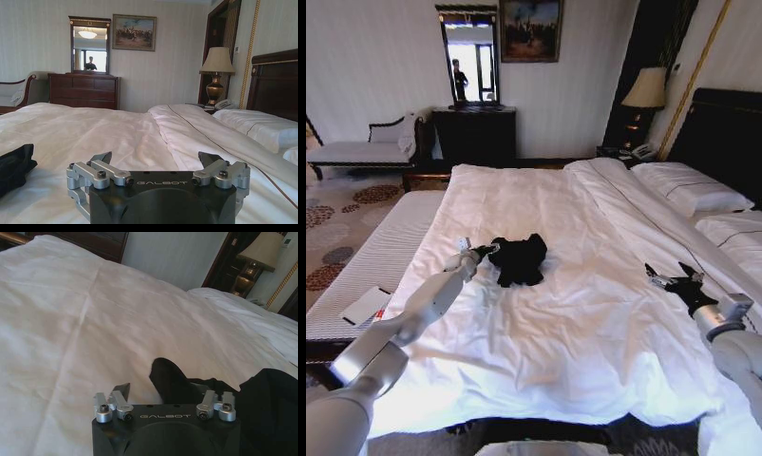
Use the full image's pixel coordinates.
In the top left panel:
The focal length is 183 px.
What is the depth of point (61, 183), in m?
0.54
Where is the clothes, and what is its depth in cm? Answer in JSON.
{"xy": [14, 168], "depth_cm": 46.9}
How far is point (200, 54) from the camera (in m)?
3.50
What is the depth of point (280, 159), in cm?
56.7
